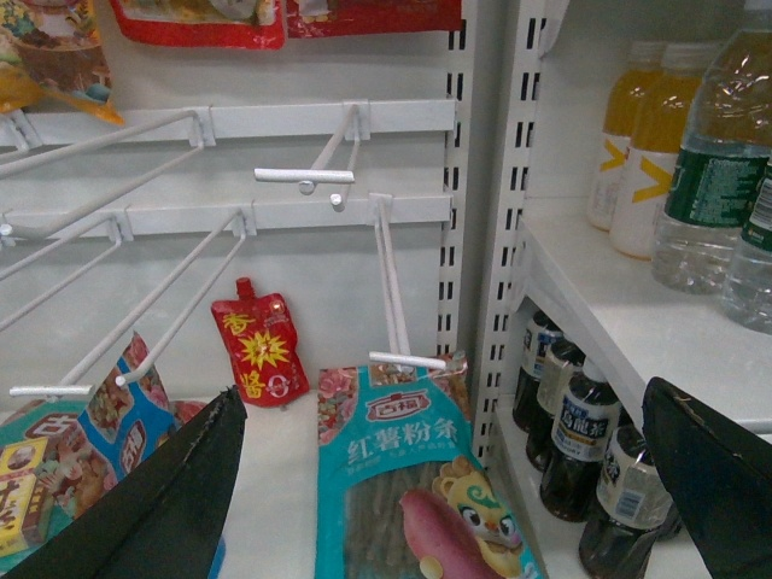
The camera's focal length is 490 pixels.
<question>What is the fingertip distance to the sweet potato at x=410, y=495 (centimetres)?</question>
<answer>39 cm</answer>
